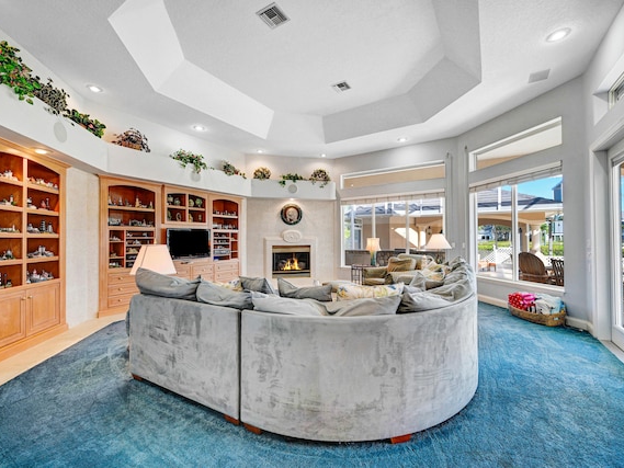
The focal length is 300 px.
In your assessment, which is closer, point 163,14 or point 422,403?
point 422,403

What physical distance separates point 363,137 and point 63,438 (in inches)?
242

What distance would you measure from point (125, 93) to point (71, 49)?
1083 millimetres

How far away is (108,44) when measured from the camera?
341cm

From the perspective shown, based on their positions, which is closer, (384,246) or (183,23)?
(183,23)

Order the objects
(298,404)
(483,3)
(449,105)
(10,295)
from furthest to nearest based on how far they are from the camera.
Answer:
(449,105) → (10,295) → (483,3) → (298,404)

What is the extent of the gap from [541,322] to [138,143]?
22.6ft

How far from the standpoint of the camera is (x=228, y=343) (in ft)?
6.71

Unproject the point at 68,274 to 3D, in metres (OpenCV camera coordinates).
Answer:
(-3.51, 0.59, 4.40)

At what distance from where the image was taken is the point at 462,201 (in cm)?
614

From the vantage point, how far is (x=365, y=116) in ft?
19.5

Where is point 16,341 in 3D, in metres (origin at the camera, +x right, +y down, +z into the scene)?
(-3.33, 1.21, 3.45)

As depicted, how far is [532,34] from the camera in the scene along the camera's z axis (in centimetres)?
306

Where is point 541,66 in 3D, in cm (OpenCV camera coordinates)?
(284, -207, 364)

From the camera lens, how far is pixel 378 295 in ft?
7.18

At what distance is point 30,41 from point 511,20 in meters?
5.13

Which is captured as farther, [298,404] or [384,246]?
[384,246]

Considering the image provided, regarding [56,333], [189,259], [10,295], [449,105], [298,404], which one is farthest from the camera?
[189,259]

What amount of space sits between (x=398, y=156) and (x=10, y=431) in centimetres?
726

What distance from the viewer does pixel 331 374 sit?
1787 mm

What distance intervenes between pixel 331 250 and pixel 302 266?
2.99 ft

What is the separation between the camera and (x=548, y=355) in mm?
3052

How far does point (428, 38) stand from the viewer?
385 cm
